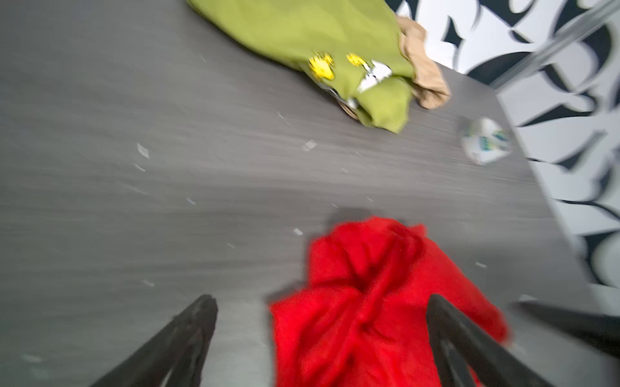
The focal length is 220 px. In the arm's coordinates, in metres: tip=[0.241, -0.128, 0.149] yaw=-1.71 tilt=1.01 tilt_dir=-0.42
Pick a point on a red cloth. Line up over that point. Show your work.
Red cloth: pixel (352, 333)
Spot straight below the gripper: (257, 308)
Gap right in the picture ~ 0.078 m
Gap up in the picture ~ -0.020 m
Picture right, in the arm's axes = (cos(yaw), sin(yaw)) = (cos(-1.71), sin(-1.71)) = (-0.139, -0.990)
Picture up, in the arm's axes = (-sin(yaw), cos(yaw)) = (0.990, -0.139)
Move = gap right * picture right + gap up * picture up = 0.078 * (-0.139, -0.990) + (-0.020) * (0.990, -0.139) = (-0.031, -0.074) m
New position = tip + move = (0.241, -0.128) + (-0.031, -0.074) = (0.210, -0.202) m
Length of the move = sqrt((-0.031)**2 + (-0.074)**2) = 0.080 m
Already lined up (within 0.02 m)? 0.080 >= 0.02, so no
